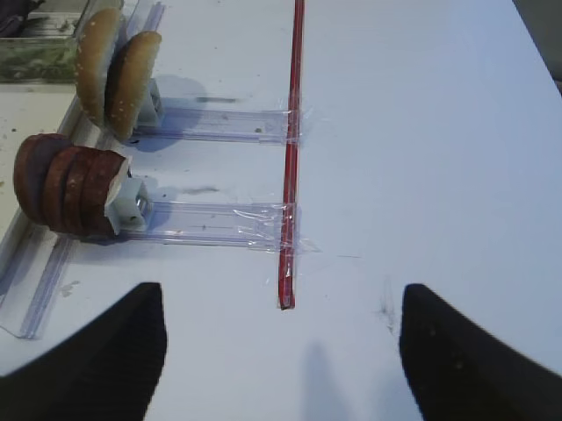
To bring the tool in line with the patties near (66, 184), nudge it left.
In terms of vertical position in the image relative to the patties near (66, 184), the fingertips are further down.
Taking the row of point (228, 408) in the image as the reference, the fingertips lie above it.
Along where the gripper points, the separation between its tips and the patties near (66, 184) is 17.0 cm.
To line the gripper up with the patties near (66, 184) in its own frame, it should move 14.2 cm left and 2.3 cm down.
